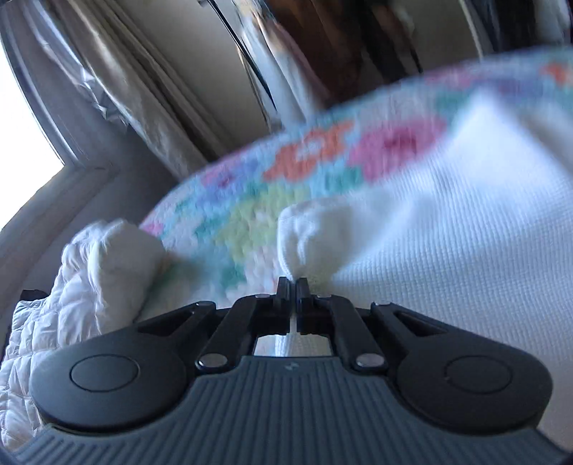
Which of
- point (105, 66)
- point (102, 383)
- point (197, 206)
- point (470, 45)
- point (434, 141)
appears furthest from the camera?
point (105, 66)

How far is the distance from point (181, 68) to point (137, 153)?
446mm

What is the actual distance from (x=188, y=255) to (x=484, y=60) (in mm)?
708

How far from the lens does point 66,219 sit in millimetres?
738

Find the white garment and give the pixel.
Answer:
[448,232]

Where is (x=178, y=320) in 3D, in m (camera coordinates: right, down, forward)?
(-0.038, 0.034, 0.082)

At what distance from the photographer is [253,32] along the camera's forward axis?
2.095 ft

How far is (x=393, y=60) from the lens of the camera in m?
0.676

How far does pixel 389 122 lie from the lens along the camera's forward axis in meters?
0.359

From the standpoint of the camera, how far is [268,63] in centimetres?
69.6

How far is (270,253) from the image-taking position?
0.280 m

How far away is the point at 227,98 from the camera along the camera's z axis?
43.24 inches

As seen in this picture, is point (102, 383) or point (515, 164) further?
point (515, 164)

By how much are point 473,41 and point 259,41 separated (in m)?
0.768

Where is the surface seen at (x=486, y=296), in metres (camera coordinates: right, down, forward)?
(0.123, 0.047, 0.130)

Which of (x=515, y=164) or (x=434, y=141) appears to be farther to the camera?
(x=434, y=141)

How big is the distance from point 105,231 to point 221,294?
7.67 inches

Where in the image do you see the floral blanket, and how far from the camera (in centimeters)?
(251, 214), 36.3 centimeters

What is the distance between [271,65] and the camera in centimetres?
69.7
